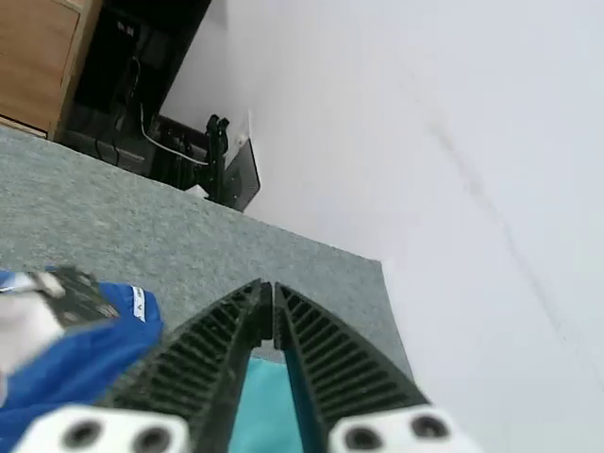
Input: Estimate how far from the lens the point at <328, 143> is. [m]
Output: 1.064 m.
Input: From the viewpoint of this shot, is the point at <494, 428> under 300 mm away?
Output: No.
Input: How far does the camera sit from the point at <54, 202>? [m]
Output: 0.508 m.
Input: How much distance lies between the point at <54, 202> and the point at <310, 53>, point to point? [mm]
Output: 955 mm.
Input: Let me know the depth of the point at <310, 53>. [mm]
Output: 1269 mm.
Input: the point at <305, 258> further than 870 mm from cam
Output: No.
